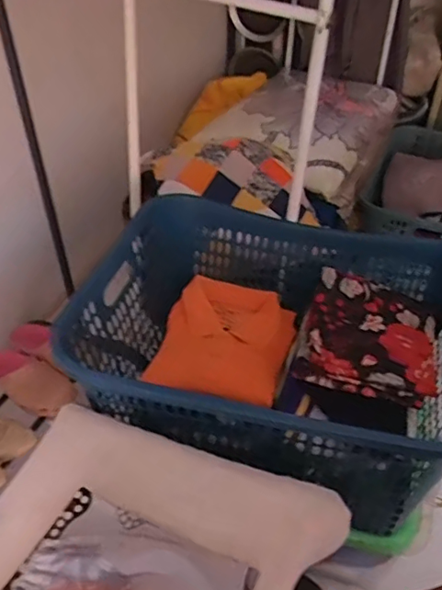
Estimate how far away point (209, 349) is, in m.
0.932
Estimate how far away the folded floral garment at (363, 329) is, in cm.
88.7
